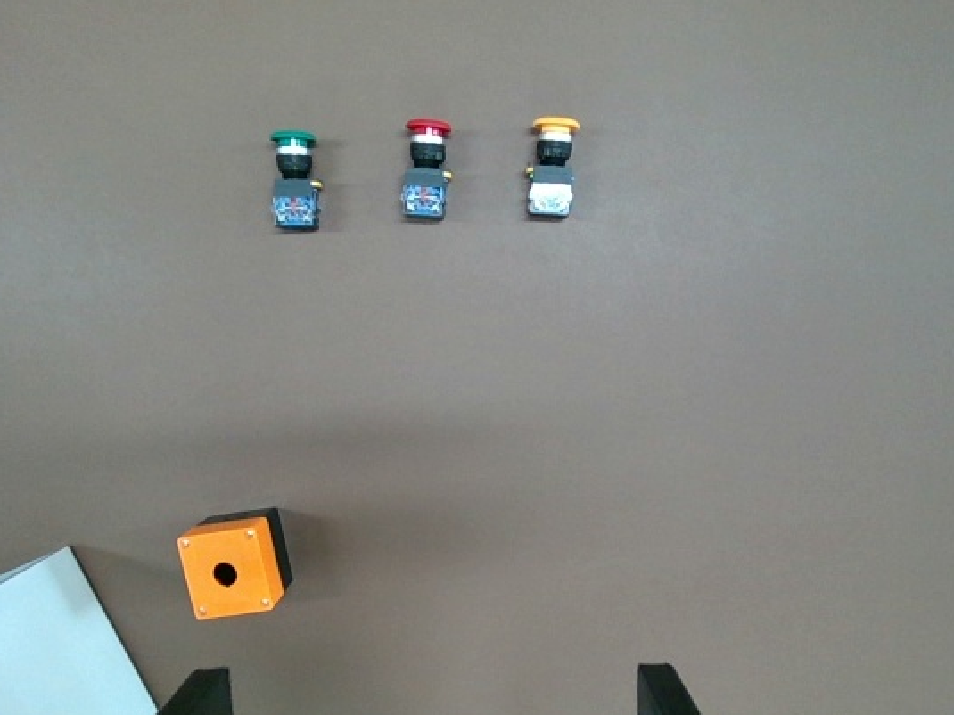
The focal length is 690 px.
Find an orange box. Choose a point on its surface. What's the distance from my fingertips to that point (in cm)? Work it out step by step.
Where the fingertips would meet: at (434, 678), depth: about 16.4 cm
Orange box: at (236, 562), depth: about 60.0 cm
Forward = object depth - fingertip depth = 60.0 - 16.4 = 43.6 cm
Right of the fingertips: about -20.2 cm
Down from the fingertips: about 5.8 cm
Total distance = sqrt(forward^2 + right^2 + down^2) = sqrt(43.6^2 + (-20.2)^2 + 5.8^2) = 48.4 cm
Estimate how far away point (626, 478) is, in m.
0.641
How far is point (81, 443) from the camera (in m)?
0.652
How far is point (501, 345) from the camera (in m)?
0.623
